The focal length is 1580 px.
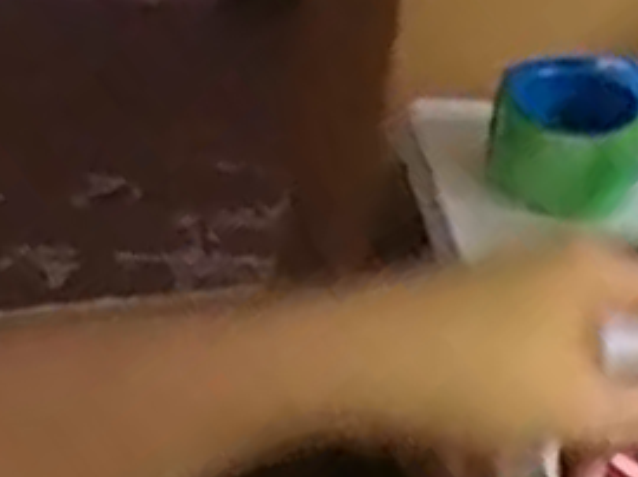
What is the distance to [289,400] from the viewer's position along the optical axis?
415mm

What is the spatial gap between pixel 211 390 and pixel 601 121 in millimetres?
649

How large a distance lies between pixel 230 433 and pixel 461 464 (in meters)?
0.069

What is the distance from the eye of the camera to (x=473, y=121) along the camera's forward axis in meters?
1.046

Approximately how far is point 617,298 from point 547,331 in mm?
28

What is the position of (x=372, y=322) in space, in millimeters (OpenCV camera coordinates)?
(14, 22, 422)

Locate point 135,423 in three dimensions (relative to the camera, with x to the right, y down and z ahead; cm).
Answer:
(-4.7, 4.7, 40.3)

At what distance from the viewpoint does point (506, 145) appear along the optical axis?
1.023 metres

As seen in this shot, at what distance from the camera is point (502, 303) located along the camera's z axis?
43.8 cm

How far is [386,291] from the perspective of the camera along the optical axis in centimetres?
42.4

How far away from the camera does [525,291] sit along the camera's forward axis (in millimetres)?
440

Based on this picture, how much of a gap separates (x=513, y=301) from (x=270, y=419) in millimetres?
77

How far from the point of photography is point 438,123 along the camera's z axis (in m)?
1.053

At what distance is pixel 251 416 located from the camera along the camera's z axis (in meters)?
0.413

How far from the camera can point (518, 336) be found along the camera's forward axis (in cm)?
44.0

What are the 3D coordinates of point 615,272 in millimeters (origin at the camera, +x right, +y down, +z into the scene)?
(86, 10, 454)
